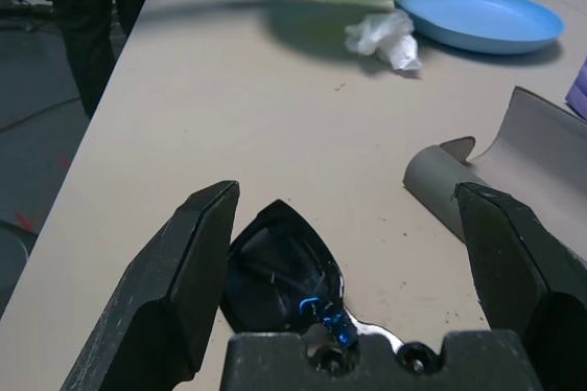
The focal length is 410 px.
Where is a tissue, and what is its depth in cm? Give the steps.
Location: (386, 37)
Endpoints: (349, 50), (414, 38)
Apparent size = sqrt((414 - 349)**2 + (50 - 38)**2) = 66 px
True size ~ 5.9 cm
Depth = focal length * true size / apparent size = 410 * 5.9 / 66 = 36.7 cm
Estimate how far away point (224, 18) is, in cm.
42.6
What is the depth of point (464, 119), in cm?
31.8
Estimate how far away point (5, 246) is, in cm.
32.4
